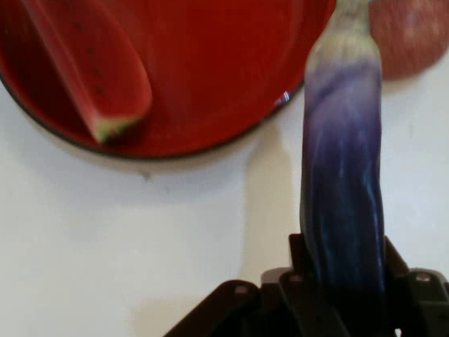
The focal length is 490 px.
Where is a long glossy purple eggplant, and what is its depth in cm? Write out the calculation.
Location: (341, 198)
Edges: (303, 161), (380, 159)
Size in the image = √((380 − 303)² + (161 − 159)²) = 77 px
True size ≈ 2.5 cm
Distance from the camera = focal length × true size ÷ size in the image = 490 × 2.5 ÷ 77 = 15.9 cm
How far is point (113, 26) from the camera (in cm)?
34.0
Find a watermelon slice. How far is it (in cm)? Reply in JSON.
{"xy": [99, 66], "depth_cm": 29.1}
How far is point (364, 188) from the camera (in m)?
0.152
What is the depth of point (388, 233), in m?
0.326
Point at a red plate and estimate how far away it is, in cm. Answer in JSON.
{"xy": [222, 48], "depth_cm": 35.2}
